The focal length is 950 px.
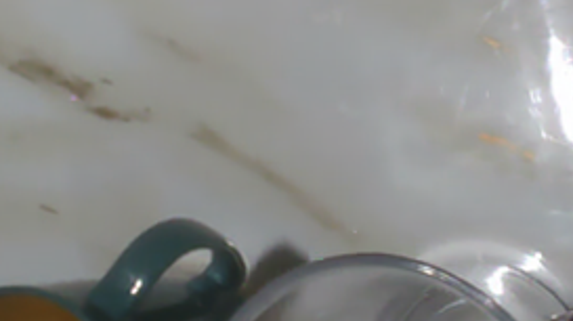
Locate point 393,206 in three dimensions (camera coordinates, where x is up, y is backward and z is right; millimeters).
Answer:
(-17, -346, 39)

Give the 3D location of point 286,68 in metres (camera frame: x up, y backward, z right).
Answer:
(0.035, -0.367, 0.000)

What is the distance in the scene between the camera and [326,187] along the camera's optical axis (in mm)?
357

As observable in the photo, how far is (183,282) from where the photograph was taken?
31.5 centimetres

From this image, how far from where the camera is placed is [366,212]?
35.0cm

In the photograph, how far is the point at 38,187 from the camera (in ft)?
1.344

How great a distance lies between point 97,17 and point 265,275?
12.8cm

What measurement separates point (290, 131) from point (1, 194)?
13.4 centimetres

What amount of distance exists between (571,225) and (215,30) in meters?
0.158

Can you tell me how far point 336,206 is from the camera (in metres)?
0.355

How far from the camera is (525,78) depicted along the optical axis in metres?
0.328

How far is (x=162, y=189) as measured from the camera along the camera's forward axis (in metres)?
0.385

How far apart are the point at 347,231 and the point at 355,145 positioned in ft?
0.106

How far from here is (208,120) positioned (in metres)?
0.379

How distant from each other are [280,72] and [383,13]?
4.6 centimetres

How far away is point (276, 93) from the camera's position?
0.368 metres

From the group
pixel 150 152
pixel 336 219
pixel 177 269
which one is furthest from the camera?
pixel 150 152

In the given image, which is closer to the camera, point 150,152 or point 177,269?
point 177,269

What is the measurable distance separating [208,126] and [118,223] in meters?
0.055

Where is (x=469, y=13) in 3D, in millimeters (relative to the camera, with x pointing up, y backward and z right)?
(53, -338, 65)

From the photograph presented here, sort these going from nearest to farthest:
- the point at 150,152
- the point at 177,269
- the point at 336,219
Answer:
1. the point at 177,269
2. the point at 336,219
3. the point at 150,152

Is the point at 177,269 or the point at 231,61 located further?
the point at 231,61

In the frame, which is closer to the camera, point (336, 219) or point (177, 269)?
point (177, 269)
